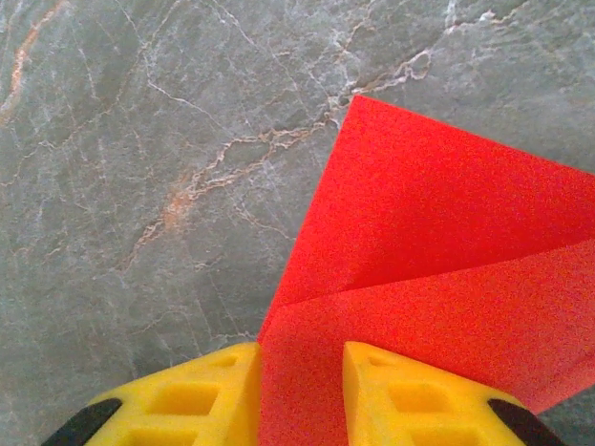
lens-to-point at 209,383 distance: 0.07 meters.
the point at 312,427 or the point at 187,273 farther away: The point at 187,273.
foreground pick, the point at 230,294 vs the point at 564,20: The point at 564,20.
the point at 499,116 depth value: 0.08 meters.
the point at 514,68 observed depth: 0.08 meters.
